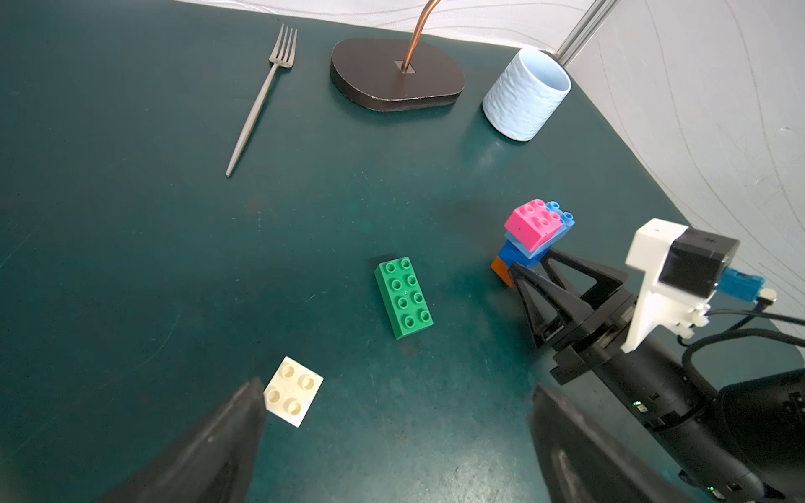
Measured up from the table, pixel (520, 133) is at 20 millimeters.
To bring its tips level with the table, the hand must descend 142 millimeters.
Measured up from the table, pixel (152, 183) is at 0 millimeters.
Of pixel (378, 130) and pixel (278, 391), pixel (278, 391) is higher.
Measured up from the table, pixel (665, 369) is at 94 millimeters.
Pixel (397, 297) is 18 millimeters above the table.
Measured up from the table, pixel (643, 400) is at 79 millimeters.
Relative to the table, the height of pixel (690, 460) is 82 millimeters.
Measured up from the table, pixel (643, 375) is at 87 millimeters.
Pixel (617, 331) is 86 millimeters above the table.
